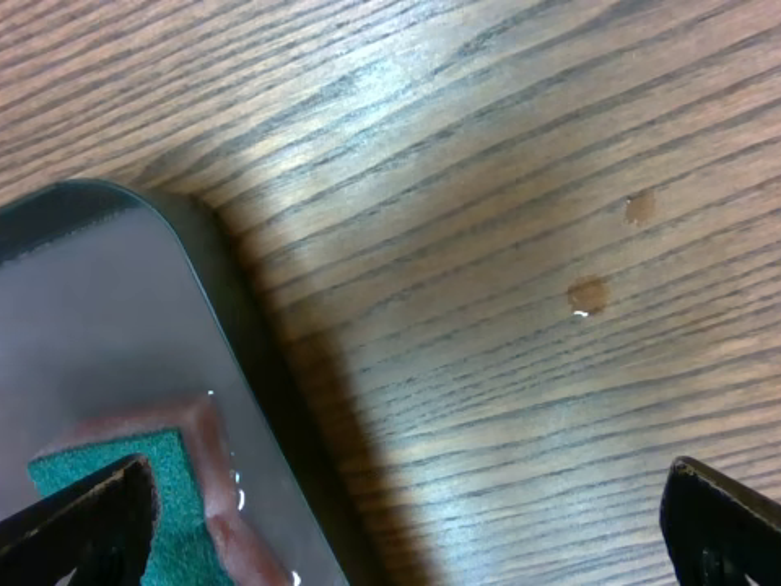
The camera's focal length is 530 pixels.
Operator: What 3D move, in the hand's own frame, puts the fingertips on the coarse green sponge at column 181, row 562? Reply in plain English.
Robot: 7.5cm to the left, 8.2cm down and 4.8cm forward to reach the coarse green sponge at column 181, row 562.
